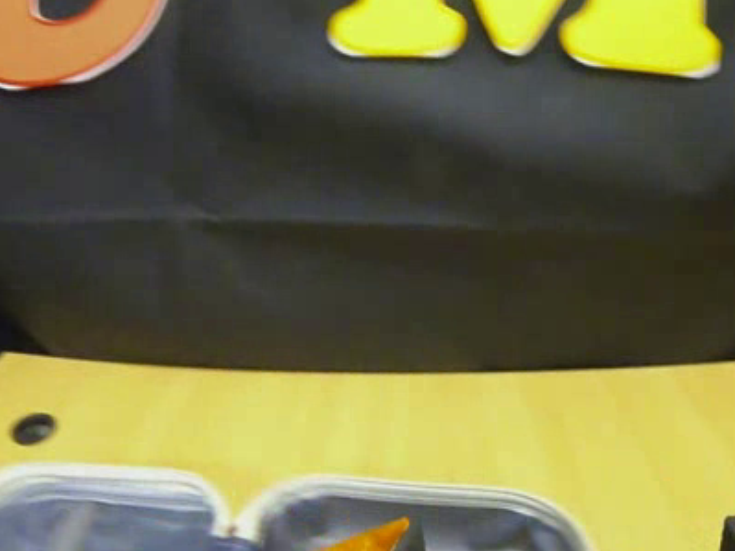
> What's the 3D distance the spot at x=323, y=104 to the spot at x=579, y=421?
~15.1 inches
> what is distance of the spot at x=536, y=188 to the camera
~19.1 inches
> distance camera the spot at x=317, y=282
~21.4 inches
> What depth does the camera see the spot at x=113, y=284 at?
~22.2 inches
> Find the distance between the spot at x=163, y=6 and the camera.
~18.5 inches
